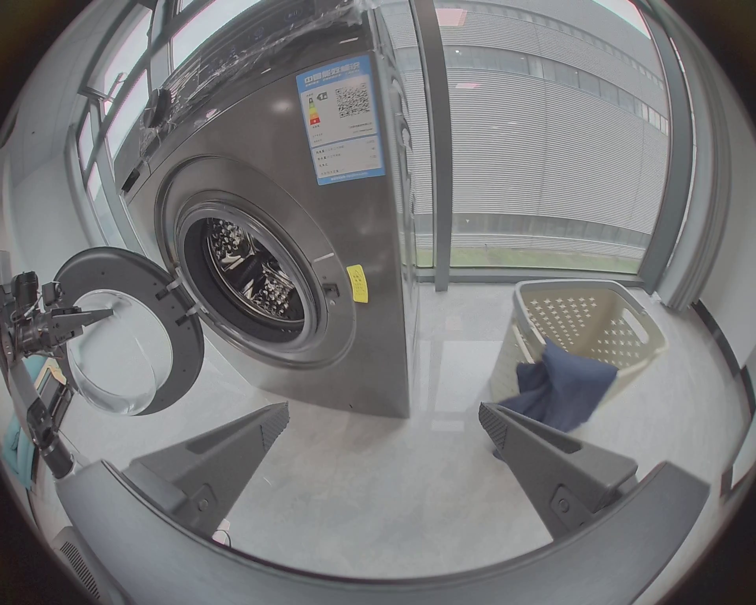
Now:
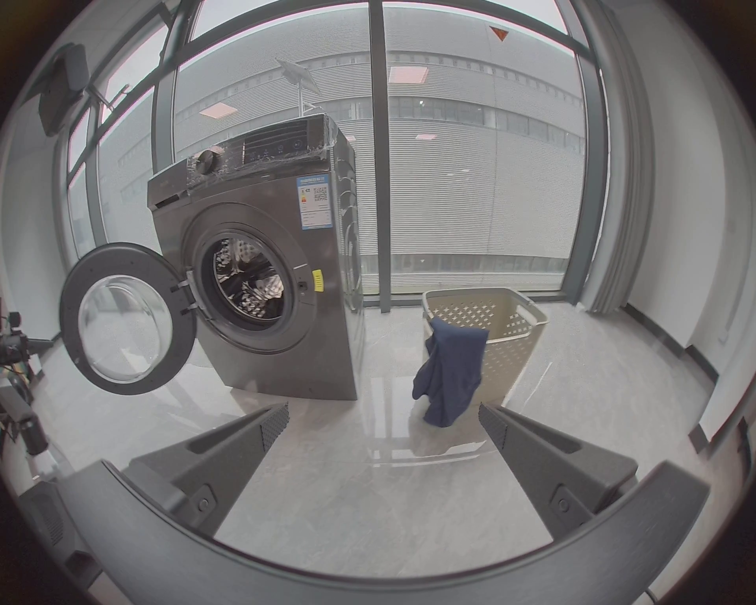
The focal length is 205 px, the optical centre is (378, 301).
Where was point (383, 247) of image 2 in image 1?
[440, 206]
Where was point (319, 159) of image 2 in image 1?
[343, 26]
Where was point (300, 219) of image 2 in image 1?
[312, 163]
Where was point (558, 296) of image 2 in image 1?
[634, 281]
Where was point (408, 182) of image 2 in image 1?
[472, 122]
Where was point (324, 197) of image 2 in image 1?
[363, 106]
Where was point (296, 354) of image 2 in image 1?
[330, 373]
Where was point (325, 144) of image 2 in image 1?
[357, 1]
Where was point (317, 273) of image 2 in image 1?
[353, 270]
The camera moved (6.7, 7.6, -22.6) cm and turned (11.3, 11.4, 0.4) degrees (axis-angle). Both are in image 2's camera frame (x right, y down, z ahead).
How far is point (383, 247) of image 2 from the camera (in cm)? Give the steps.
In image 1: (440, 206)
Lens distortion: too large to triangulate
Estimated depth ≈ 106.8 cm
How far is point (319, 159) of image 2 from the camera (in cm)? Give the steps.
In image 1: (343, 26)
Lens distortion: too large to triangulate
Estimated depth ≈ 34.0 cm
